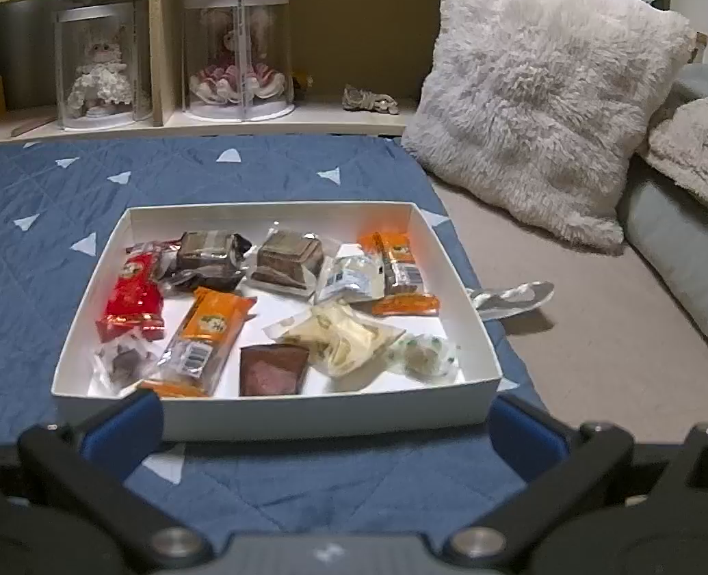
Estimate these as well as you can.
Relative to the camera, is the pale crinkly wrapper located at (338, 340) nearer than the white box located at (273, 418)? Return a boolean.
False
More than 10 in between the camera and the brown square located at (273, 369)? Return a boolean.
True
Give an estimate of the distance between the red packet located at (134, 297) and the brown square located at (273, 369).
~5.8 in.
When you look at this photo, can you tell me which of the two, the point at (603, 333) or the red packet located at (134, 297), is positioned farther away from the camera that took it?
The point at (603, 333).
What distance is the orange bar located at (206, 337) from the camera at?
~15.2 in.
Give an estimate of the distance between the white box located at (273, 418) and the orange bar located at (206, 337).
~3.8 in.
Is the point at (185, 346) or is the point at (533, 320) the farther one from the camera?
The point at (533, 320).
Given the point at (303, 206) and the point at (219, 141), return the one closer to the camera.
The point at (303, 206).
